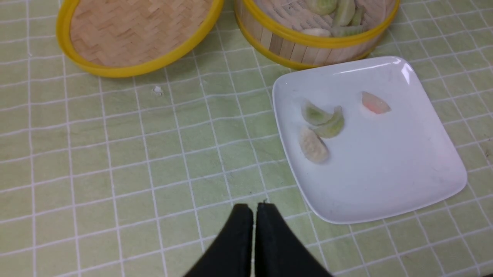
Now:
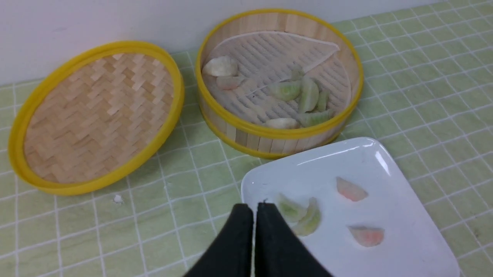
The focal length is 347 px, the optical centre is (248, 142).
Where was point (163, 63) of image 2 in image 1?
out of view
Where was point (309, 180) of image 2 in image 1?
[336, 91]
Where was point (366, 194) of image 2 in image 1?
[389, 109]
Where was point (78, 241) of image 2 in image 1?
[122, 121]
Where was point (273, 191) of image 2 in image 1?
[302, 98]
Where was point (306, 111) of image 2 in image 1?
[340, 25]
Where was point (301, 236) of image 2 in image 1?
[324, 137]
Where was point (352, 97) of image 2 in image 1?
[388, 15]
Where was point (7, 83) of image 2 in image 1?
out of view
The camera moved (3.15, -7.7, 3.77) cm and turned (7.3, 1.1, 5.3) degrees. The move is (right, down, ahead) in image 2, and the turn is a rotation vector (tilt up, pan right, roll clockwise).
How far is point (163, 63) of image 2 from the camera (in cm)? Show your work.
Same point in image 1: out of view, so can't triangulate
Depth: about 53.3 cm
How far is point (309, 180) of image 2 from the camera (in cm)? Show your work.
Same point in image 1: (336, 91)
Lens distortion: small
With the camera's turn undone = (336, 91) rotated by (-7.3, -1.1, -5.3) degrees = (325, 128)
Shift in y = 128 - 180 = -52 px
Pixels from centre = 128 - 142 = -14 px
Depth = (focal length * move down - pixels from centre * move ahead) / shift = (347 * (-7.7) - (-14) * 3.77) / (-52) = (-2671.9 - (-52.78)) / (-52) = -2619.12 / (-52) = 50.4 cm
